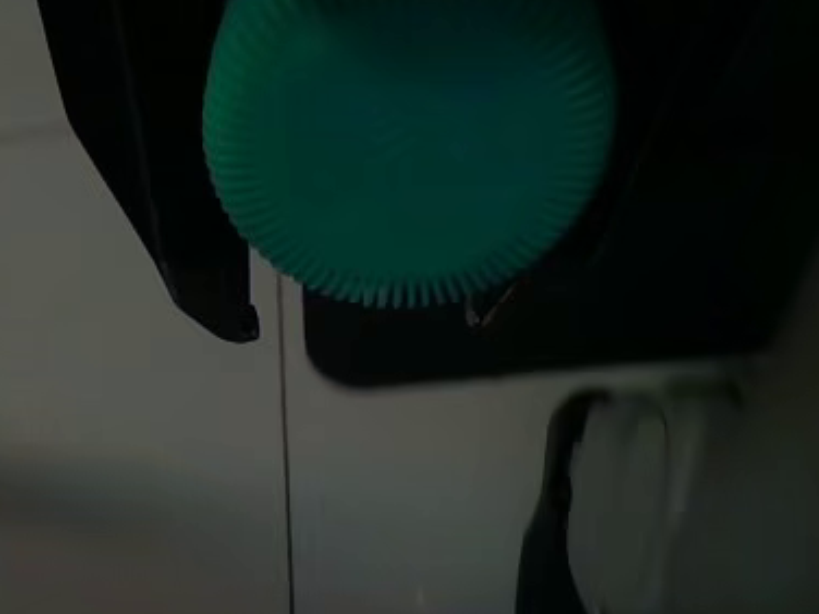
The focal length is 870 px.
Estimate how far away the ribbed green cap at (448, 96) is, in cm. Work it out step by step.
Physical size ≈ 3.3 cm
Edge pixels: (205, 96), (615, 96)
Size in pixels = 615 − 205 = 410 px
Depth = focal length × physical size ÷ size in pixels = 870 × 3.3 ÷ 410 = 7.0 cm
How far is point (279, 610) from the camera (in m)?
0.606
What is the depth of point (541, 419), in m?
0.614
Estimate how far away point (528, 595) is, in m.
0.577
